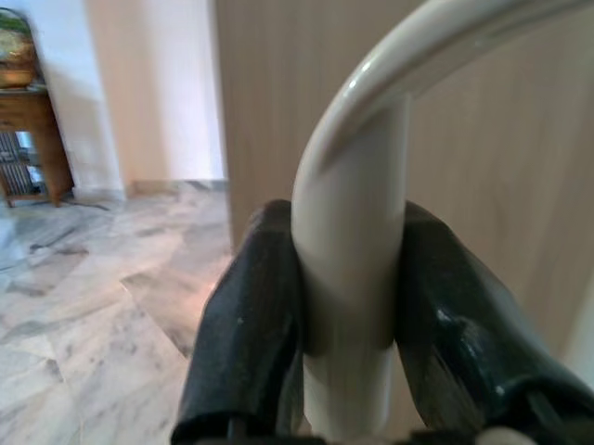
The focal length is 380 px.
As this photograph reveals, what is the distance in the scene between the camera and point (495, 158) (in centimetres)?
41.4

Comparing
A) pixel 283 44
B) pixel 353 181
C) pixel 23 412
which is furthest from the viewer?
pixel 23 412

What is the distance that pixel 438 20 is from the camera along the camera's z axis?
0.249 ft

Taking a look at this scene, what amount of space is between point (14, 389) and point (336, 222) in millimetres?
1393

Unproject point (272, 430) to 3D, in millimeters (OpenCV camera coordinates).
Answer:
(-5, 40, 69)

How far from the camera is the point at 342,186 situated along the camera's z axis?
6.2 cm

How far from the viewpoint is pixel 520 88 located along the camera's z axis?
1.232 ft

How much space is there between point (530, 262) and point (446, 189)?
0.526 ft

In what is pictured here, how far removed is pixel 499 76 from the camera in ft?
1.216

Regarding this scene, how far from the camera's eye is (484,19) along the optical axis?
0.075 meters

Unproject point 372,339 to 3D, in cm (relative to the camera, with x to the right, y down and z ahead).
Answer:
(1.5, 2.5, 7.6)

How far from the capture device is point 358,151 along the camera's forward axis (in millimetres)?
60

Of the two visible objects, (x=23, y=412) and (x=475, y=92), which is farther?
(x=23, y=412)

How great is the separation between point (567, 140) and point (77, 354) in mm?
1376

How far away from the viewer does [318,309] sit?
0.071 metres

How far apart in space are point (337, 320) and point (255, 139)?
1.196ft

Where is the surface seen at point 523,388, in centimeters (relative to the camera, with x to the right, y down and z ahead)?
(4.4, 3.3, 7.2)

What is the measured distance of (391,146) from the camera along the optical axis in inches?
2.46

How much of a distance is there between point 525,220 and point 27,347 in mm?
1460

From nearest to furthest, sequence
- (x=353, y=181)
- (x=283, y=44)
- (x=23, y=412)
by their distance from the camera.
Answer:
(x=353, y=181) → (x=283, y=44) → (x=23, y=412)

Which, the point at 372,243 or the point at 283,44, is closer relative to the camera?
the point at 372,243

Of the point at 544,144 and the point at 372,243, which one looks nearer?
the point at 372,243

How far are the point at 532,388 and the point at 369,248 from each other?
0.142 ft
